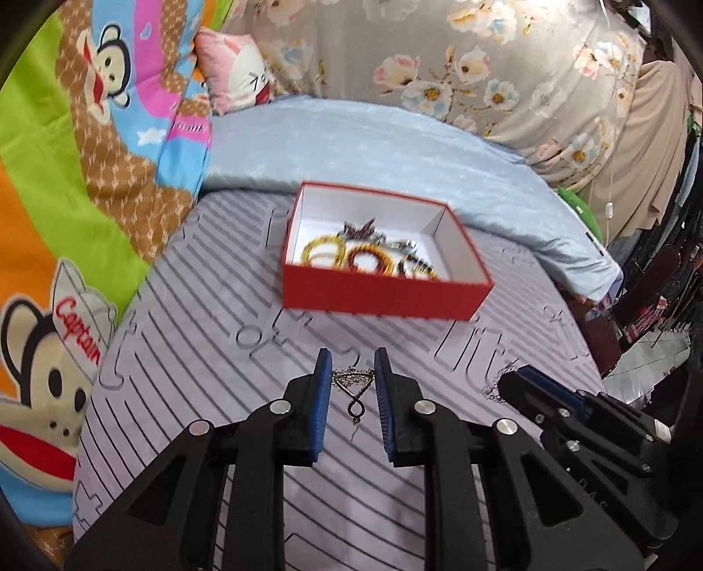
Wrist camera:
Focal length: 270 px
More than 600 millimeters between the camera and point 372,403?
nope
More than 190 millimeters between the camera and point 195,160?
yep
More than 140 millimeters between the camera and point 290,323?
yep
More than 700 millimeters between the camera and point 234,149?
nope
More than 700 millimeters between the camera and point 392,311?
nope
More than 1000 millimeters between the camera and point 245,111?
nope
